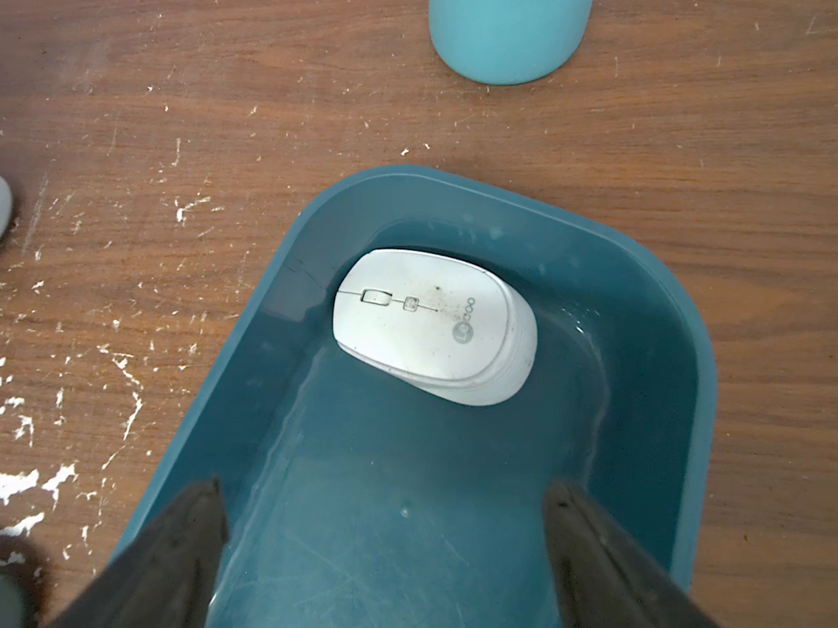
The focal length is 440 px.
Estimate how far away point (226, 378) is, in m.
0.169
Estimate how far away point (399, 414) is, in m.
0.214
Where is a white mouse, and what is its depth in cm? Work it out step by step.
Pixel: (432, 319)
Endpoints: (341, 283), (533, 361)
Apparent size = sqrt((533 - 341)**2 + (361 - 283)**2) = 207 px
Real size ~ 9.6 cm
Depth = focal length * real size / apparent size = 440 * 9.6 / 207 = 20.4 cm
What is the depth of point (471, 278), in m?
0.203
